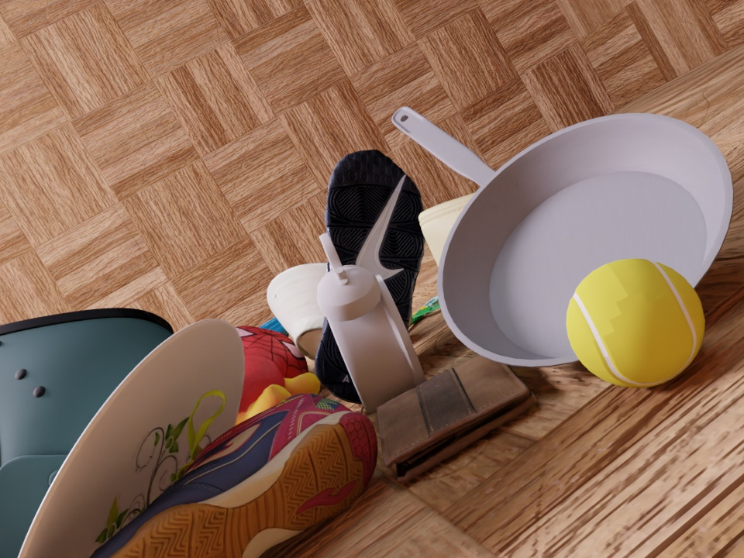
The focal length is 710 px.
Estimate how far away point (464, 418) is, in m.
0.460
